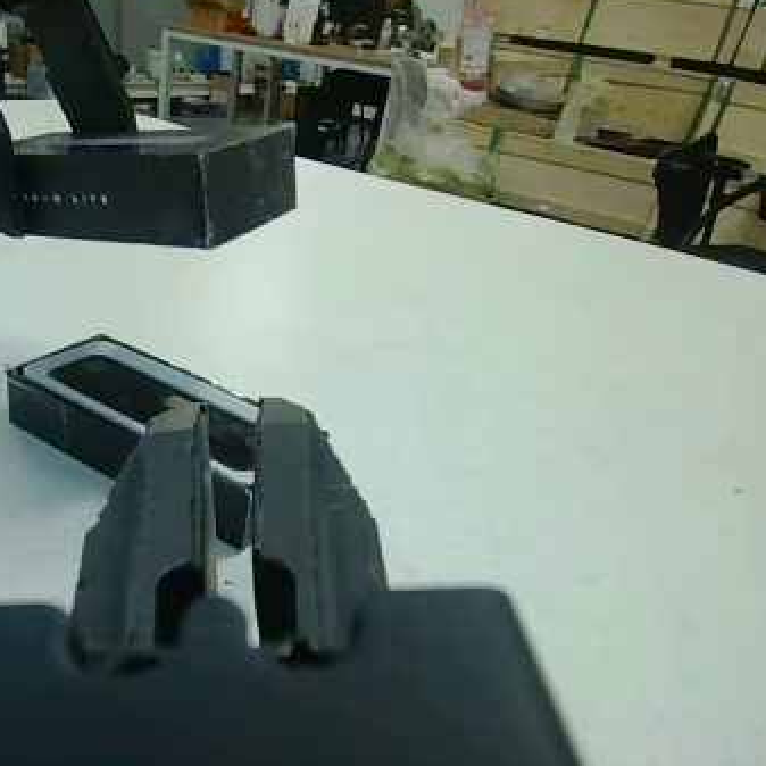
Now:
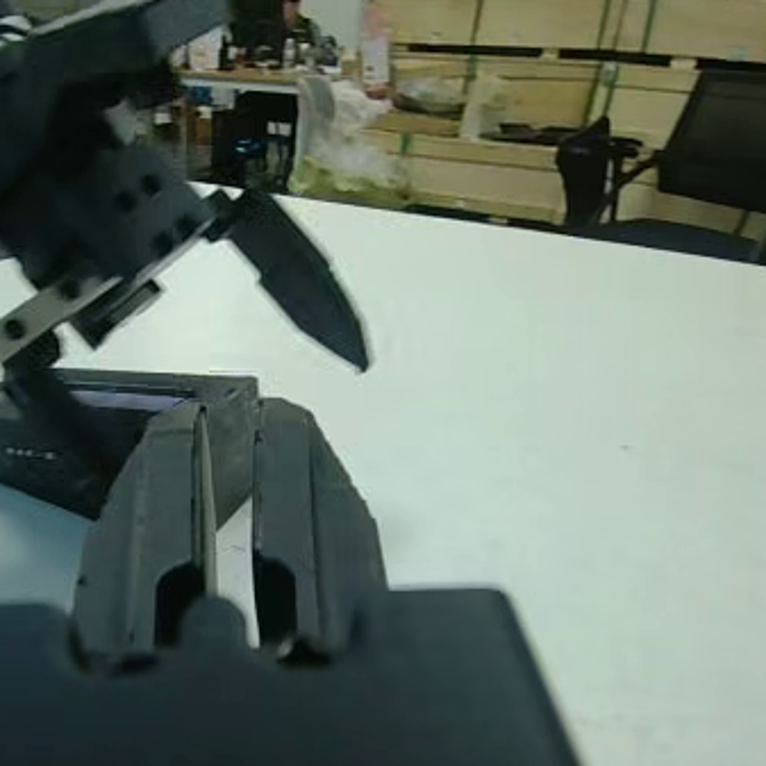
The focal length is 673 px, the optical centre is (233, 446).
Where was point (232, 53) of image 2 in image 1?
[327, 28]
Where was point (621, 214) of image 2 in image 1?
[715, 238]
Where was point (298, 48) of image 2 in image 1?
[396, 30]
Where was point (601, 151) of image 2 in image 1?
[703, 169]
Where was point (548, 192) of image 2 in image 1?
[640, 205]
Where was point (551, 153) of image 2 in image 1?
[649, 165]
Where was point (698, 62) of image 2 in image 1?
out of view
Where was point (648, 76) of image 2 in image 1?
[765, 96]
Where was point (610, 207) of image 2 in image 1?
[704, 230]
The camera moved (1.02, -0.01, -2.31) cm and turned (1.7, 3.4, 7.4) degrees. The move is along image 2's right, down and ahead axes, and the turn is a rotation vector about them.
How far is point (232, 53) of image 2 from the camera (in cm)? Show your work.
In image 1: (327, 28)
Lens distortion: small
Corrected for the turn = (327, 28) rotated by (-1.7, -3.4, -7.4) degrees = (233, 51)
Disparity in y = 51 - 53 = -2 px, too small to triangulate
Depth by eye ≈ 343.7 cm
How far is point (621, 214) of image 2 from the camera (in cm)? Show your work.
In image 1: (715, 238)
Lens distortion: small
Corrected for the turn = (715, 238) rotated by (-1.7, -3.4, -7.4) degrees = (625, 212)
Disparity in x = 625 - 621 = 4 px, too small to triangulate
Depth by eye ≈ 234.4 cm
